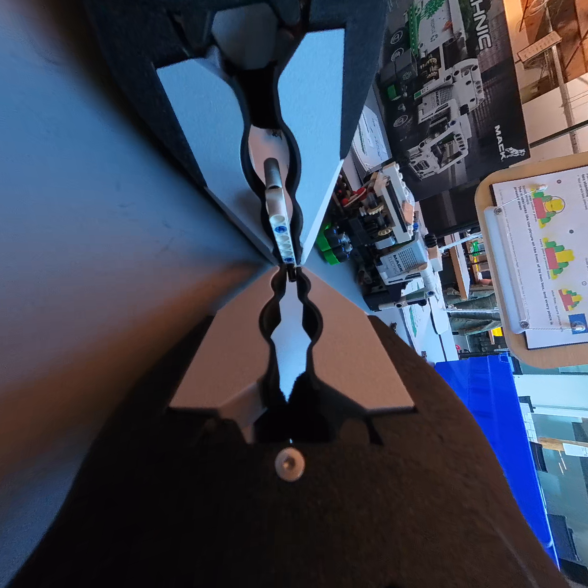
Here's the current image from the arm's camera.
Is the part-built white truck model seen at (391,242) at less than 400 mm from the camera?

yes

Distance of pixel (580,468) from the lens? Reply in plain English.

The camera's distance to pixel (580,468) comes out to 4324 mm.

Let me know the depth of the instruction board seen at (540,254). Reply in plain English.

In camera coordinates, the instruction board seen at (540,254) has a depth of 408 mm.

